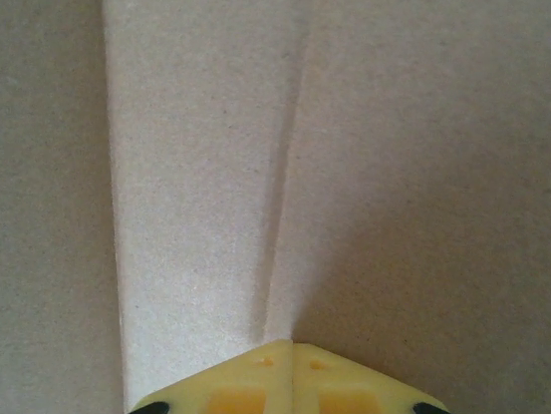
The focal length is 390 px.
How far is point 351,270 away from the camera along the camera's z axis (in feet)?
0.260

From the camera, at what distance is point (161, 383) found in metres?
0.130

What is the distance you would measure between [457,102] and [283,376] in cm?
5.6

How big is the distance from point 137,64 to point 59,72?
18 millimetres

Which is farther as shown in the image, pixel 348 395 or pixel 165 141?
pixel 165 141

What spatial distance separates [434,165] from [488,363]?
38 millimetres

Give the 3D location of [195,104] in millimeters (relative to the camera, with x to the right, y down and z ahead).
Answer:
(-18, -23, 87)

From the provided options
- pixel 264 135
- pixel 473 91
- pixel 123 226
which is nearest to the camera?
pixel 473 91

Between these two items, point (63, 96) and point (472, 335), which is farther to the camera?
point (63, 96)

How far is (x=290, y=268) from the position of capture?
0.287 ft

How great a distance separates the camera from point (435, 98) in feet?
0.200

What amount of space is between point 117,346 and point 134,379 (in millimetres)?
16

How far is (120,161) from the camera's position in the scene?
0.350ft

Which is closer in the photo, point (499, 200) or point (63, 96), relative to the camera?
point (499, 200)

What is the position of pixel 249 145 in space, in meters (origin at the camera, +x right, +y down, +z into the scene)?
(-0.005, -0.013, 0.083)

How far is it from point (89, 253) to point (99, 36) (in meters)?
0.058

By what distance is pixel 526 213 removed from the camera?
59mm

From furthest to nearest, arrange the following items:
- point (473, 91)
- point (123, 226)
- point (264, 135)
point (123, 226) > point (264, 135) > point (473, 91)

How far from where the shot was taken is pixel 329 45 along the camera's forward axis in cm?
6.8

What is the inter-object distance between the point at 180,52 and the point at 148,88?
0.043 feet

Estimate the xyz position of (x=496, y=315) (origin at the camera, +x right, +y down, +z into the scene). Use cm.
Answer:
(3.8, 1.9, 6.6)

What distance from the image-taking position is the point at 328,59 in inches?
2.72

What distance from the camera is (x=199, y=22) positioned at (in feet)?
0.265
